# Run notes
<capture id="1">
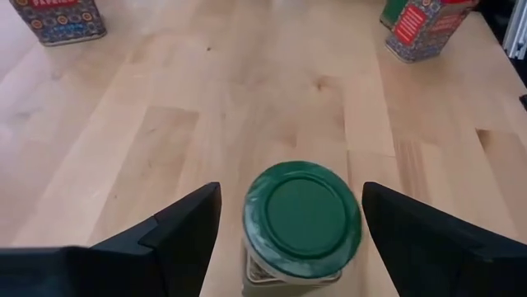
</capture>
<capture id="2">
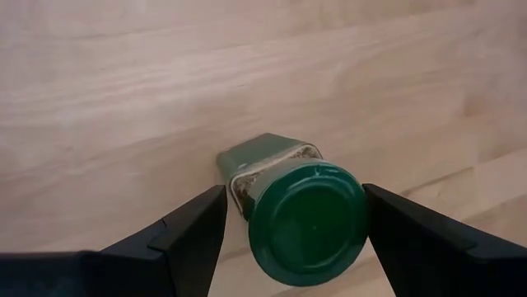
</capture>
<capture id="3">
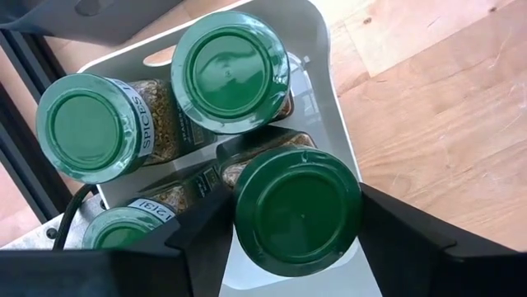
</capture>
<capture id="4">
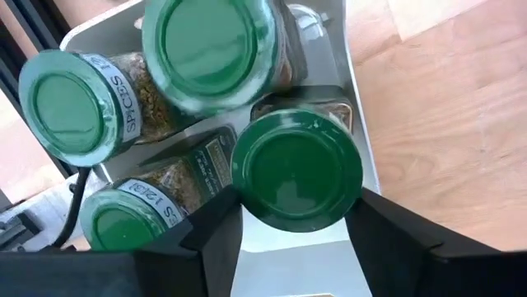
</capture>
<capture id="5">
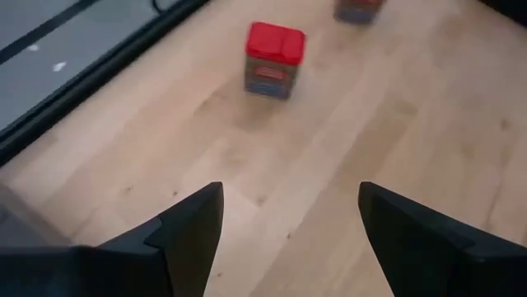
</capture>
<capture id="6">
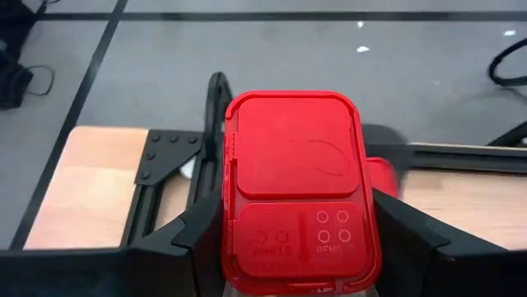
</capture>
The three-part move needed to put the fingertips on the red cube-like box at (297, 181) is zero centimetres to the right, two centimetres up and two centimetres back.
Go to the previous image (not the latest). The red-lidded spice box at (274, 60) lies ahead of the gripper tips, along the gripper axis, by twenty-one centimetres.
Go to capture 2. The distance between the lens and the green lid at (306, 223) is nine centimetres.
